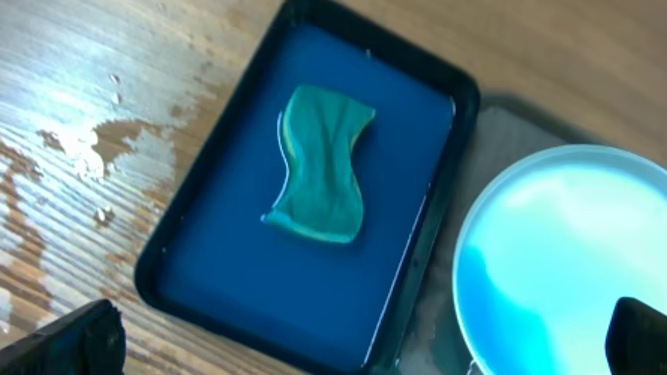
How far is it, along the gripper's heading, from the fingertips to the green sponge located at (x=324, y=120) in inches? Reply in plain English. The green sponge is 11.1 in ahead.
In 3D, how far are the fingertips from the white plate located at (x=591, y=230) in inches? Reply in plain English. The fingertips are 10.9 in from the white plate.
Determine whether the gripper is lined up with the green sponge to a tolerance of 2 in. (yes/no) No
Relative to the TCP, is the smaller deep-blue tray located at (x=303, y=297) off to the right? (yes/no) No
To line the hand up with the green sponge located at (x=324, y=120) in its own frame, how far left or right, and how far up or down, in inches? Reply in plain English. Shift 1.3 in left and 2.8 in down.
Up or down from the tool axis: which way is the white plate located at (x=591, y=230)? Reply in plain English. It's down.
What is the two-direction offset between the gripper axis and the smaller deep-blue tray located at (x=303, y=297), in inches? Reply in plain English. Shift 1.9 in left and 7.3 in down.
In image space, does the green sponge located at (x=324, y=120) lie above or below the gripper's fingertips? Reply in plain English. The green sponge located at (x=324, y=120) appears above the gripper's fingertips in the photo.
